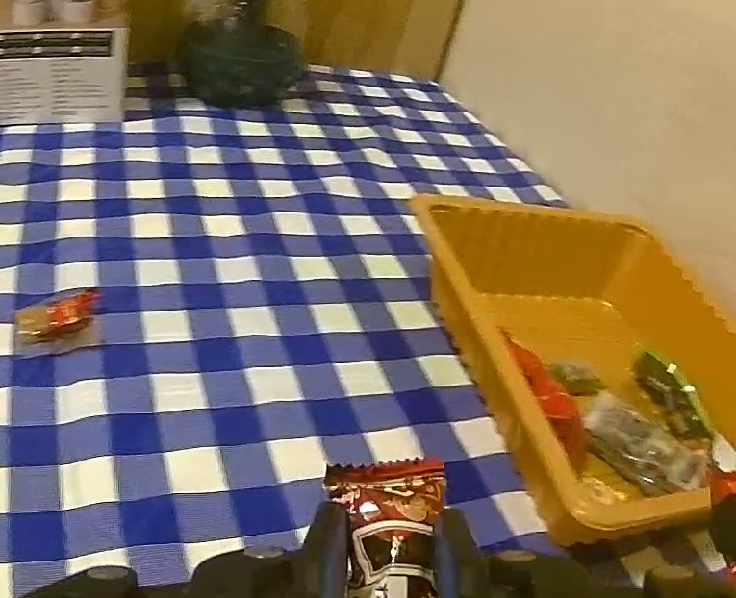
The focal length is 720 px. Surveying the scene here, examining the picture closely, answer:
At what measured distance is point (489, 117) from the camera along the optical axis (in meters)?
0.798

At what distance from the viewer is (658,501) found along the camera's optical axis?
303 millimetres

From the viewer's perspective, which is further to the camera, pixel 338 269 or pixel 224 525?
pixel 338 269

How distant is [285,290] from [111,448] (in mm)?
172

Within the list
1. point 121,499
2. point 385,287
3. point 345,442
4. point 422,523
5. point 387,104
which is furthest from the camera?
point 387,104

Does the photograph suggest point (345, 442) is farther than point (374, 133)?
No

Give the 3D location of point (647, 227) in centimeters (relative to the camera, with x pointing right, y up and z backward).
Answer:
(21.9, 5.9, -53.5)

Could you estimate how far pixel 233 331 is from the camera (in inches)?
16.86

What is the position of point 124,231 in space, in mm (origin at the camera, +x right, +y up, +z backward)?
(-172, 49, -486)

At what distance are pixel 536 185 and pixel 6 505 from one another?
0.559 meters

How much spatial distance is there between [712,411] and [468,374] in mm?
174

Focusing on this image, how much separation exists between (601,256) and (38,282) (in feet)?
1.327

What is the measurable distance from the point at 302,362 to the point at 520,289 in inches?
7.48

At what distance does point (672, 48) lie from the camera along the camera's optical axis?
54.8cm

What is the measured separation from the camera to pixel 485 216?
489 mm

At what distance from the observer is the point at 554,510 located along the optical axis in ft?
1.112

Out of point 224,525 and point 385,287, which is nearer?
point 224,525

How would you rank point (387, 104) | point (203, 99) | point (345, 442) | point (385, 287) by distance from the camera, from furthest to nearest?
point (387, 104) > point (203, 99) > point (385, 287) > point (345, 442)

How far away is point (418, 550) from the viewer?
139 millimetres

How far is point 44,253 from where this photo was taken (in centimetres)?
44.7

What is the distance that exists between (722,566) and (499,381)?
0.562 ft

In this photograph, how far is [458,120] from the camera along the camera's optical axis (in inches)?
31.00

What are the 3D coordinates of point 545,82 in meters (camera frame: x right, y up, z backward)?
(0.180, 0.226, -0.703)
